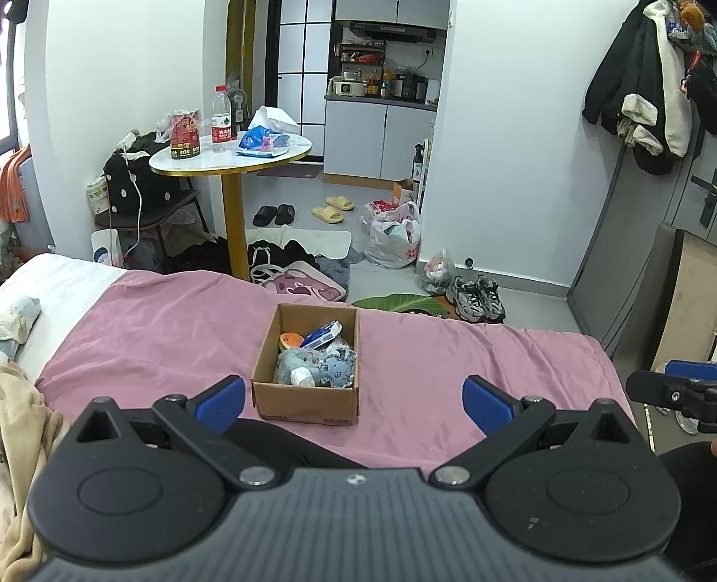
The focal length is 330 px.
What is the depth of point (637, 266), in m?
1.017
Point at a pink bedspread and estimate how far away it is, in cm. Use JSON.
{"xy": [157, 336], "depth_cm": 61.6}
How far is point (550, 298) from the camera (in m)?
1.605
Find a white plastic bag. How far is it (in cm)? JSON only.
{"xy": [394, 235], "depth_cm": 154.8}
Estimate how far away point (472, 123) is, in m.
1.231
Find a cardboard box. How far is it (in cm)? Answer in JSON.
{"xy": [274, 401], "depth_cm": 45.8}
